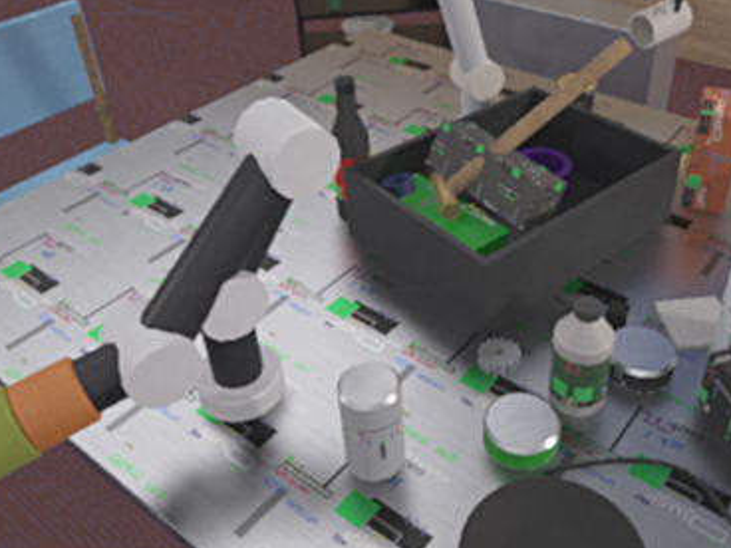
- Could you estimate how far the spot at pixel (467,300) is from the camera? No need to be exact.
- 999 mm
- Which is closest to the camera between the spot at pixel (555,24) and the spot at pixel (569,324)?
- the spot at pixel (569,324)
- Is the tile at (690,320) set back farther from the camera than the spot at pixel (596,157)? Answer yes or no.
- no
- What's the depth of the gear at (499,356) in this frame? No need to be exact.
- 957 mm
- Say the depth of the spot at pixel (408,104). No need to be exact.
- 1523 mm
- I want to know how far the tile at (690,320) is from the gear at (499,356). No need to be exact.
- 265 mm
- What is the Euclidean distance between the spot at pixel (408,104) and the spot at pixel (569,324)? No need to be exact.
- 798 mm
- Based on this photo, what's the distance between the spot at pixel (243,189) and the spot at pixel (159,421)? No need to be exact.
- 321 mm
